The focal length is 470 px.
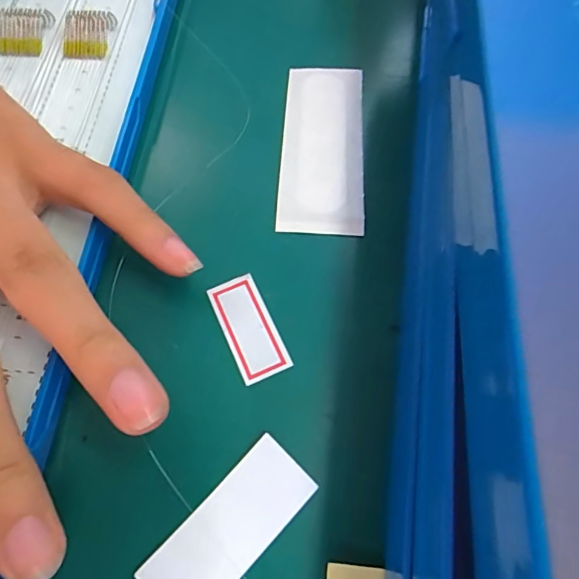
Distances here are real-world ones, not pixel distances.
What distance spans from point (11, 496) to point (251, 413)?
0.193 feet

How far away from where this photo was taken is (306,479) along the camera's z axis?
12.2 centimetres

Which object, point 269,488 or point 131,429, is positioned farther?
point 269,488

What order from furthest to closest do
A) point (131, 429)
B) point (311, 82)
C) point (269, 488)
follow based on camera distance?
point (311, 82)
point (269, 488)
point (131, 429)

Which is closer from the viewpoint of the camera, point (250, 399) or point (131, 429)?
point (131, 429)

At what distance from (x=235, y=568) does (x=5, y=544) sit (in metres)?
0.052

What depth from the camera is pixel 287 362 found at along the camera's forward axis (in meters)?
0.139

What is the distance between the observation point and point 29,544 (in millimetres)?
103

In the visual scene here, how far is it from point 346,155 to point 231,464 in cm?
11.4

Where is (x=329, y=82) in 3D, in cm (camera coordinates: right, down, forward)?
(1.6, -8.6, 19.5)

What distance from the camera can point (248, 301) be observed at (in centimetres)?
14.8

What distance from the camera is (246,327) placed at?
144mm

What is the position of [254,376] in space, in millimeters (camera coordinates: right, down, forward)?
(-10, 25, 137)

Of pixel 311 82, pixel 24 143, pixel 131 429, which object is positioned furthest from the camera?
pixel 311 82

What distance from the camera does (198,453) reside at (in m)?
0.128

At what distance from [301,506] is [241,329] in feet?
0.171

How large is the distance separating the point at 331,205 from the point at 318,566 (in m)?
0.109

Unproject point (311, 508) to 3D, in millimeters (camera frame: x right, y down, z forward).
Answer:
(6, 56, 120)

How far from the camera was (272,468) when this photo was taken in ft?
0.408

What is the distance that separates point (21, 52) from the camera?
0.195 meters

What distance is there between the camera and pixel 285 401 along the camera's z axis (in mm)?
134

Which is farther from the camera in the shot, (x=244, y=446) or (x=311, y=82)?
(x=311, y=82)

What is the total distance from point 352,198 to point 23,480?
12.6cm
